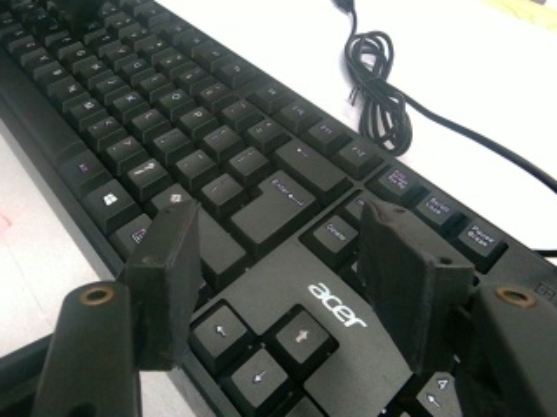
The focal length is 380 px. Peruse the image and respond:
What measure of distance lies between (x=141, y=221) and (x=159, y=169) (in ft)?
0.088

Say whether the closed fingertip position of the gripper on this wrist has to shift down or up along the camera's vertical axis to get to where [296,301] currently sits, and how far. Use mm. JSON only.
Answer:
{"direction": "down", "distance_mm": 27}

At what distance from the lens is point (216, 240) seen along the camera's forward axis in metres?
0.144

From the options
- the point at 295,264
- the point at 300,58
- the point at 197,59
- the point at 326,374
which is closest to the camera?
the point at 326,374

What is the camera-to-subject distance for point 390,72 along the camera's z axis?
0.263 m

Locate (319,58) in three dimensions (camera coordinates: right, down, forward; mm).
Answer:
(28, -104, 264)

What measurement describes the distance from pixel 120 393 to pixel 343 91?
0.747ft

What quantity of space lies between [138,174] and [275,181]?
59 millimetres

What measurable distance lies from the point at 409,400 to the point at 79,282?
0.422 ft

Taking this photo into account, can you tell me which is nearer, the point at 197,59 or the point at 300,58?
the point at 197,59

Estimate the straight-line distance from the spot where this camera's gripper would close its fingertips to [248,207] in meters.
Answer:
0.042

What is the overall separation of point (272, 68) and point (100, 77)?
10.9 cm

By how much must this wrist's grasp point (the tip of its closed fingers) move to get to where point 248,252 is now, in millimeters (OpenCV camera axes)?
(-11, 11, 33)

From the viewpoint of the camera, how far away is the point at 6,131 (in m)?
0.197

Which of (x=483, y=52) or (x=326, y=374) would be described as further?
(x=483, y=52)

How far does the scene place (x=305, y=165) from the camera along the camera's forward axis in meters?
0.168

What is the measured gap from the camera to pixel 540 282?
0.146 metres

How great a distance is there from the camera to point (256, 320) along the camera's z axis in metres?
0.129

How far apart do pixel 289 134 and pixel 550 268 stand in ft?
0.384

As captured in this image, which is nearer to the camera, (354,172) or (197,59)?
(354,172)

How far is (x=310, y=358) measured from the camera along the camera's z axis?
12.1cm

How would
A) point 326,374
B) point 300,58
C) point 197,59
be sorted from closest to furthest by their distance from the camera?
point 326,374 < point 197,59 < point 300,58

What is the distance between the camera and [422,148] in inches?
8.55

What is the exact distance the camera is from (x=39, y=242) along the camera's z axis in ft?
0.519

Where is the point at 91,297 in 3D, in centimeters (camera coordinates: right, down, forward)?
(-3.3, 1.6, 6.5)

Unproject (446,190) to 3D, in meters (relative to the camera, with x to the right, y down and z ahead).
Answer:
(0.085, -0.009, 0.201)

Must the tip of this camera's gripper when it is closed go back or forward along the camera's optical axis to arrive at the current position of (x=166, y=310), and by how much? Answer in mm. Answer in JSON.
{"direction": "back", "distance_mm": 43}
